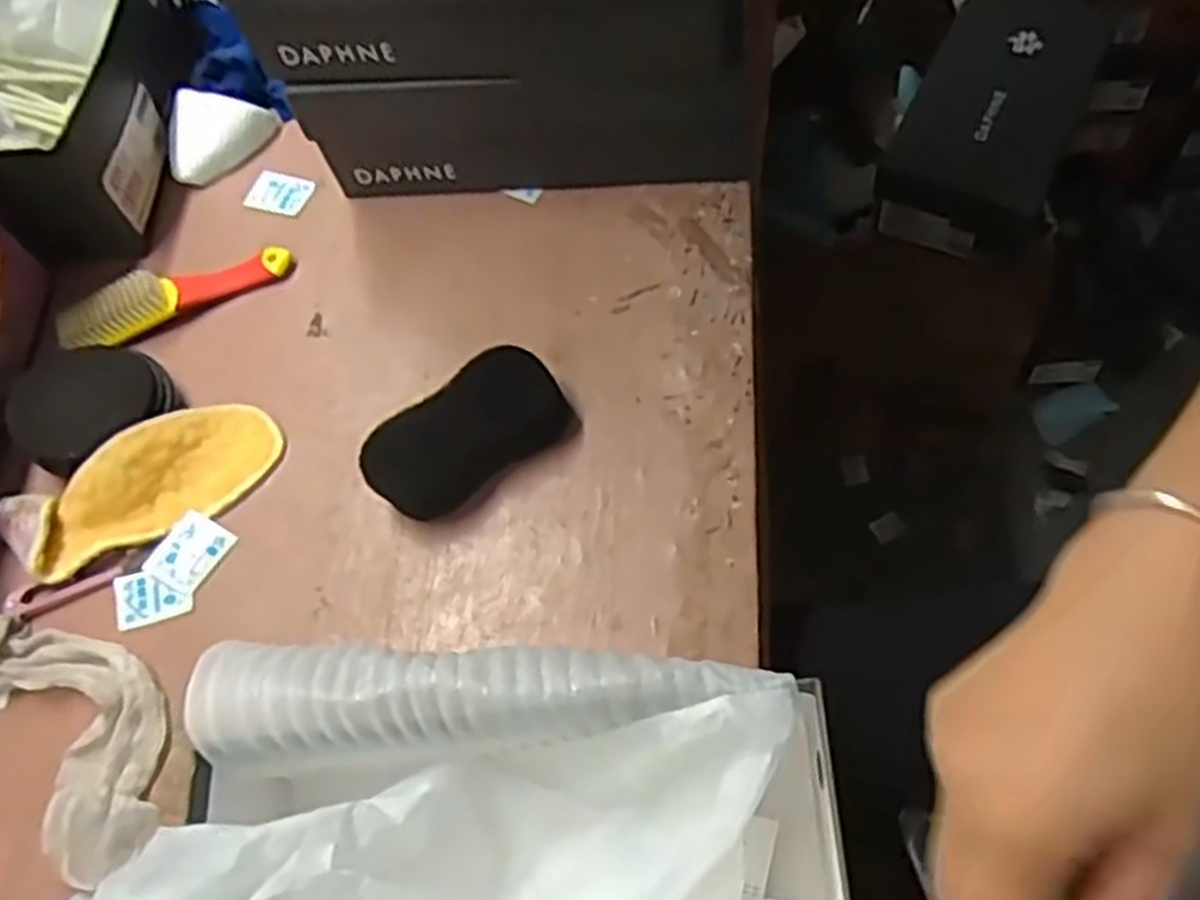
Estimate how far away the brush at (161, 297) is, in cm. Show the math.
Edge pixels: (58, 344), (288, 250)
Actual size across the line of sight ≈ 17.3 cm
Size in the image = √((288 - 58)² + (344 - 250)²) = 248 px
Focal length ≈ 910 px
Distance = focal length · actual size / size in the image = 910 · 17.3 / 248 = 63.5 cm
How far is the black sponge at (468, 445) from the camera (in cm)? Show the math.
Edge pixels: (375, 494), (553, 376)
Actual size across the line of sight ≈ 13.4 cm
Size in the image = √((553 - 375)² + (494 - 376)²) = 214 px
Distance = focal length · actual size / size in the image = 910 · 13.4 / 214 = 57.0 cm
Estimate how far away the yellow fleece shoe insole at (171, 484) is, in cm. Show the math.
Edge pixels: (27, 558), (285, 447)
Actual size across the line of sight ≈ 17.5 cm
Size in the image = √((285 - 27)² + (558 - 447)²) = 281 px
Distance = focal length · actual size / size in the image = 910 · 17.5 / 281 = 56.7 cm
